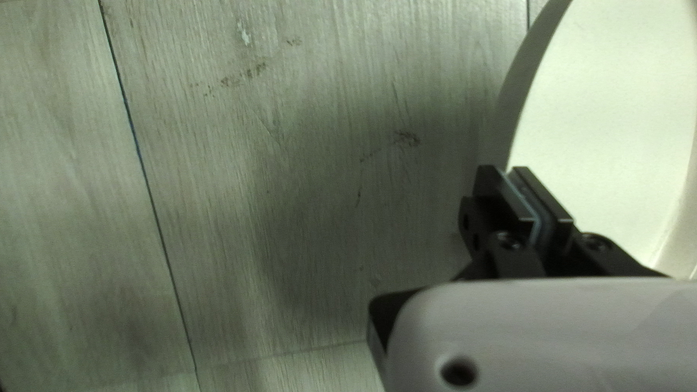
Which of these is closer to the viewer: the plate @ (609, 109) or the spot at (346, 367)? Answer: The plate @ (609, 109)
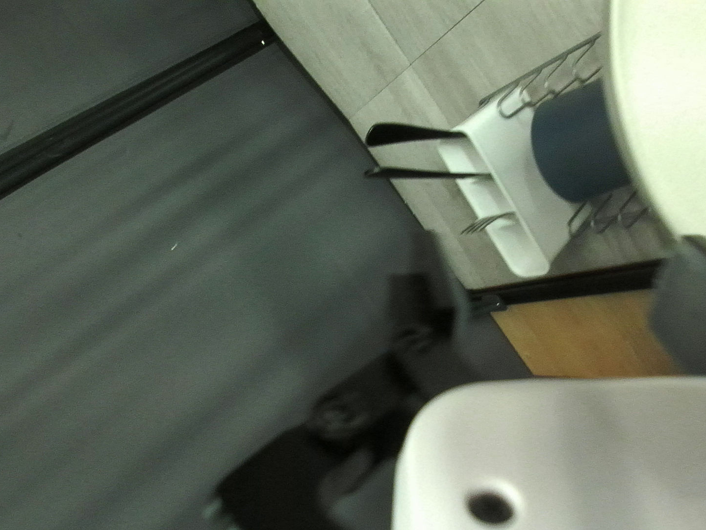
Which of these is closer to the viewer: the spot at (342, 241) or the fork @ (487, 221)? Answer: The fork @ (487, 221)
